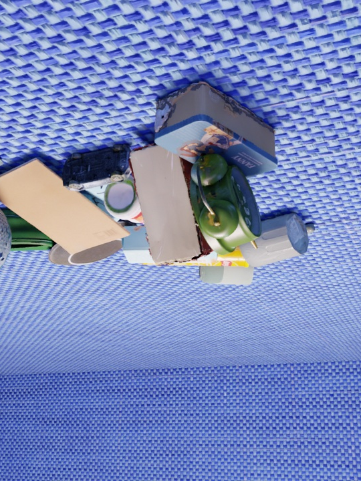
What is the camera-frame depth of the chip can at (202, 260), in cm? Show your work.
Edge pixels: (140, 261), (247, 262)
Real size parallel to the image plane ≈ 21.2 cm
Size in pixels = sqrt((247 - 140)^2 + (262 - 261)^2) = 107 px
Focal length ≈ 610 px
Distance from the camera = focal length * real size / size in pixels = 610 * 21.2 / 107 = 120.9 cm
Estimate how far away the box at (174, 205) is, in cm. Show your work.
Edge pixels: (154, 145), (182, 261)
Real size parallel to the image plane ≈ 16.6 cm
Size in pixels = sqrt((182 - 154)^2 + (261 - 145)^2) = 119 px
Distance from the camera = focal length * real size / size in pixels = 610 * 16.6 / 119 = 85.1 cm
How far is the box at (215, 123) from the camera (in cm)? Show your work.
Edge pixels: (156, 101), (277, 161)
Real size parallel to the image plane ≈ 17.5 cm
Size in pixels = sqrt((277 - 156)^2 + (161 - 101)^2) = 135 px
Distance from the camera = focal length * real size / size in pixels = 610 * 17.5 / 135 = 79.1 cm
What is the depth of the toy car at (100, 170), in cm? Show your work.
Edge pixels: (61, 175), (129, 161)
Real size parallel to the image plane ≈ 10.2 cm
Size in pixels = sqrt((129 - 61)^2 + (175 - 161)^2) = 69 px
Distance from the camera = focal length * real size / size in pixels = 610 * 10.2 / 69 = 90.2 cm
